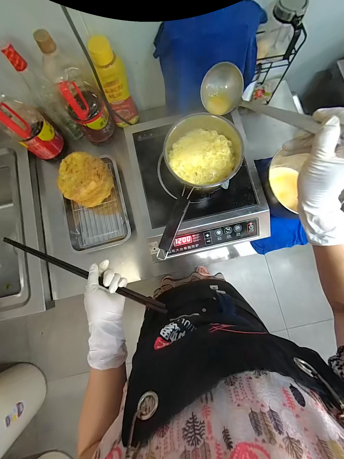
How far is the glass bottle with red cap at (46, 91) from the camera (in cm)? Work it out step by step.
Edge pixels: (3, 45), (80, 138)
Actual size ~ 36.0 cm
Apparent size = sqrt((80 - 3)**2 + (138 - 45)**2) = 121 px
Focal length ~ 180 px
Depth = focal length * actual size / apparent size = 180 * 36.0 / 121 = 53.6 cm
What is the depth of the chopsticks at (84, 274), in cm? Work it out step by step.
Edge pixels: (5, 237), (166, 310)
Actual size ~ 36.5 cm
Apparent size = sqrt((166 - 5)**2 + (310 - 237)**2) = 177 px
Depth = focal length * actual size / apparent size = 180 * 36.5 / 177 = 37.1 cm
